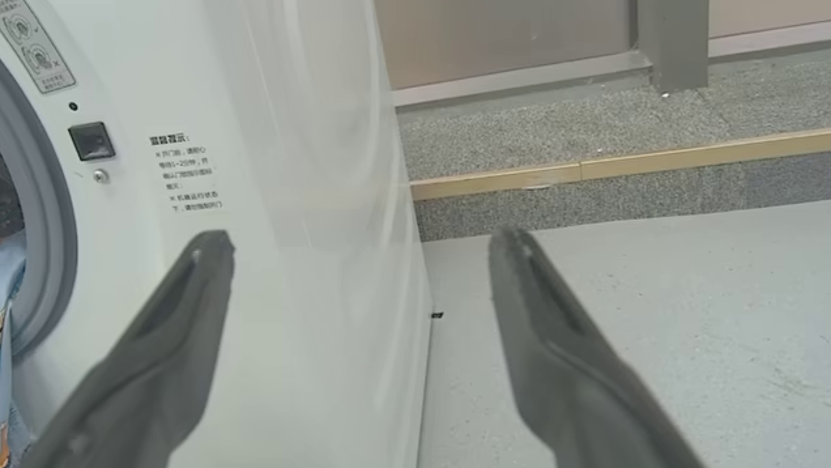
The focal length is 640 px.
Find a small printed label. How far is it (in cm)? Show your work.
Position in the image: (183, 158)
Edges: (175, 133), (198, 212)
Span in the image = sqrt((198 - 175)**2 + (212 - 133)**2) = 82 px
True span ~ 4.7 cm
Depth = focal length * true span / span in the image = 640 * 4.7 / 82 = 36.7 cm
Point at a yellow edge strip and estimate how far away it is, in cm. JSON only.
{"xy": [525, 181], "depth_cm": 103.3}
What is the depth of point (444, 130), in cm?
123.3
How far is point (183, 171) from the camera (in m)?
0.356
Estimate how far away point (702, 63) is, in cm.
113.6
